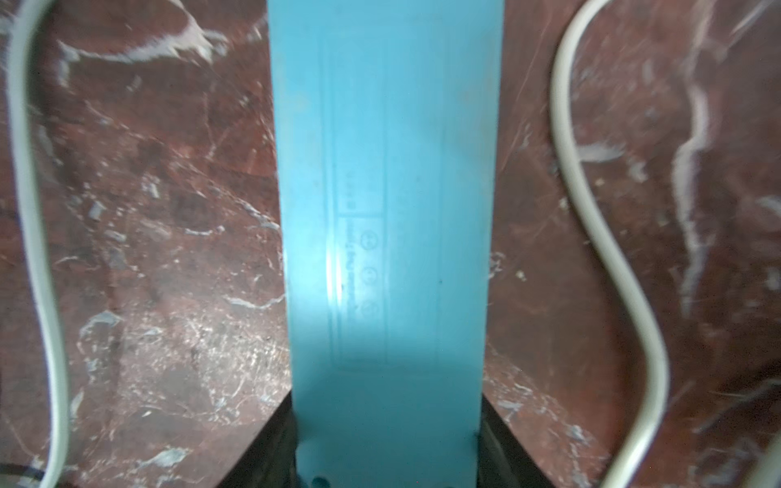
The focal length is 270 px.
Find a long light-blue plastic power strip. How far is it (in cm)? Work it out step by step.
Pixel: (386, 72)
Endpoints: (283, 244), (489, 244)
Apparent span = 489 - 283 = 206 px
True span ≈ 4.9 cm
Distance = focal length · true span / apparent span = 270 · 4.9 / 206 = 6.4 cm
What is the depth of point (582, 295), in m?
0.142
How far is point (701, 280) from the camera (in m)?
0.150
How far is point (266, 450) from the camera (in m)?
0.064
